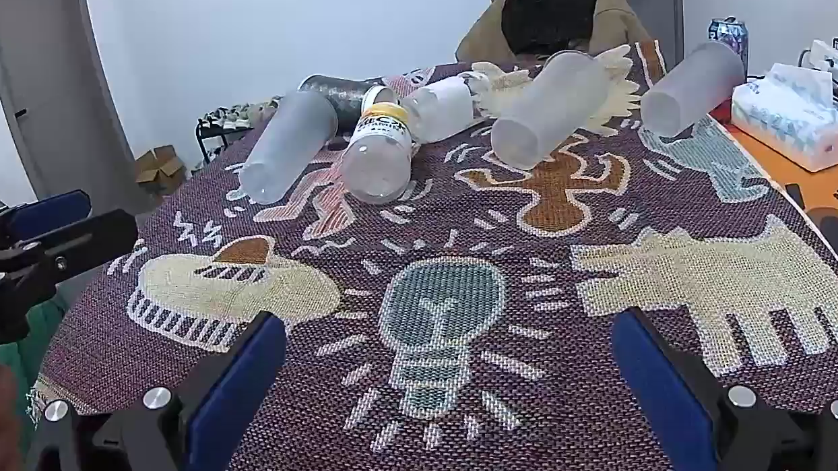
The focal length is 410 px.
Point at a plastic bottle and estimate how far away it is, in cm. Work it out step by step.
Location: (374, 170)
Opposite edges: (346, 151), (411, 155)
Apparent span = sqrt((411 - 346)**2 + (155 - 151)**2) = 65 px
Actual span ~ 5.8 cm
Depth = focal length * actual span / apparent span = 410 * 5.8 / 65 = 36.6 cm
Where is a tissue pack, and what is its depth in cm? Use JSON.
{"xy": [785, 108], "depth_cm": 32.0}
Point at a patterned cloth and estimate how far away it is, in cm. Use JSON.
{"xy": [448, 437], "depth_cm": 17.2}
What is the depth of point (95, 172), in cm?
197.4
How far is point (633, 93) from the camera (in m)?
0.544
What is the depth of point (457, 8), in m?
1.748
